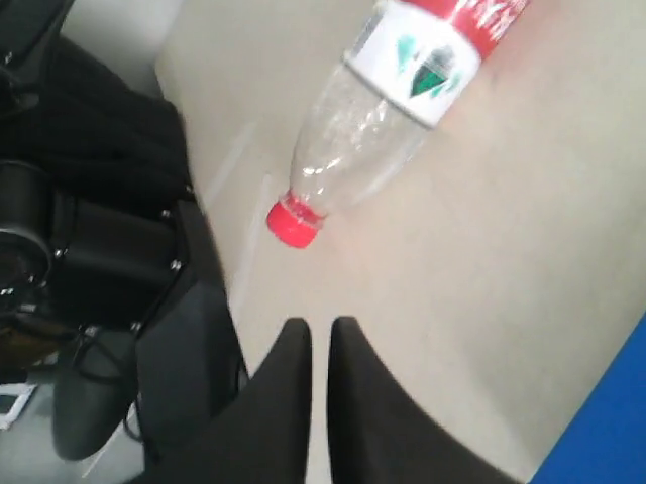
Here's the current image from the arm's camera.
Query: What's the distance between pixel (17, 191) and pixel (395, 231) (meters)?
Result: About 0.280 m, straight-line.
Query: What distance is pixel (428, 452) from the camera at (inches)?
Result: It's 2.6 in away.
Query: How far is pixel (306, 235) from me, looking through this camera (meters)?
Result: It's about 0.284 m away.
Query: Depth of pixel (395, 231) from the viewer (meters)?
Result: It's about 0.288 m away.
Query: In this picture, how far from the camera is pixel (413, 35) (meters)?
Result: That's 0.232 m.
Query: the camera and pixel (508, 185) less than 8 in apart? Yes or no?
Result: no
